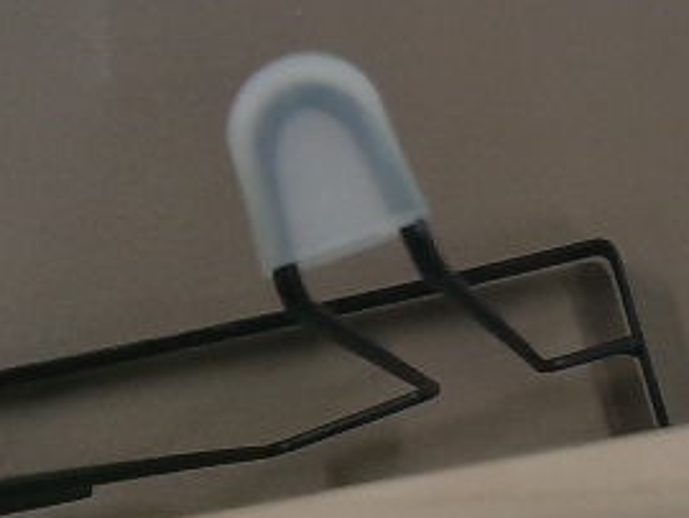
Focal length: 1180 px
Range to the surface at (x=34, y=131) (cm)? approx. 32.9 centimeters
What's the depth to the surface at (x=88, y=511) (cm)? approx. 29.9 centimeters
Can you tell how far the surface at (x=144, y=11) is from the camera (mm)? approx. 332 millimeters
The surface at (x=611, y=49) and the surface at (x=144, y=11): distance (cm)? approx. 12.6 centimeters
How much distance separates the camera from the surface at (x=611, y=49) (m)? approx. 0.306 meters
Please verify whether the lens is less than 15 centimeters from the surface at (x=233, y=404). no
